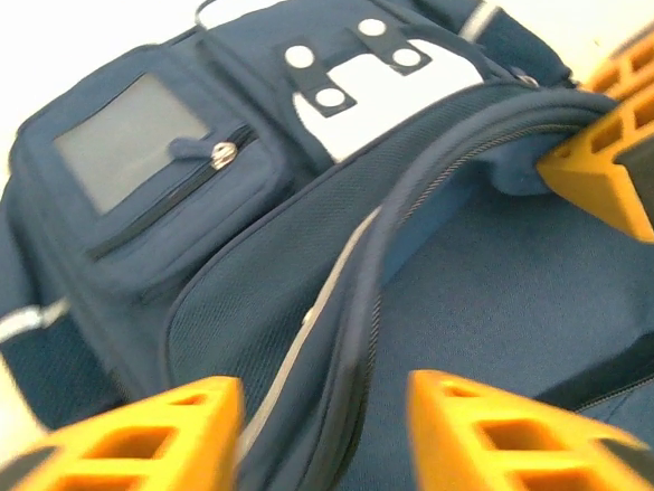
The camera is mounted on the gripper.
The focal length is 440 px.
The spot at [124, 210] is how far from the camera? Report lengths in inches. approx. 9.3 in
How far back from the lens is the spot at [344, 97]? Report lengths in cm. approx. 25.4 cm
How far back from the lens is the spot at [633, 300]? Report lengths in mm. approx. 197 mm
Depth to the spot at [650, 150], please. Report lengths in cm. approx. 11.7 cm
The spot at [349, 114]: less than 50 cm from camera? yes
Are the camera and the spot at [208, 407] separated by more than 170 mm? no
